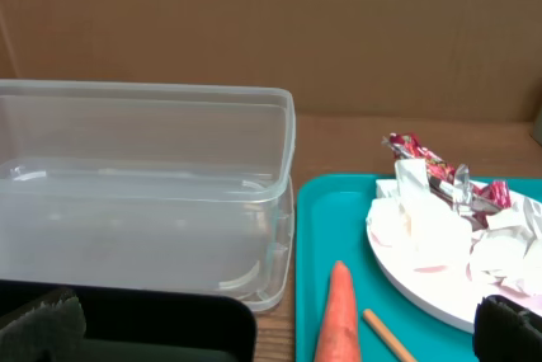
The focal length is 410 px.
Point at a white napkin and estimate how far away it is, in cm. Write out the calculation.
Location: (526, 250)
Opposite edges: (515, 290), (539, 204)
Span in pixels = sqrt((539 - 515)**2 + (290 - 204)**2) = 89 px
True span ~ 7.1 cm
Depth = focal length * true span / span in pixels = 410 * 7.1 / 89 = 32.7 cm
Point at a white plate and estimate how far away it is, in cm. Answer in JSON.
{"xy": [441, 290], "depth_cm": 31.0}
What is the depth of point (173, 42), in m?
0.596
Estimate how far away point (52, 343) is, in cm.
8.3
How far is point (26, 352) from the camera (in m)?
0.075
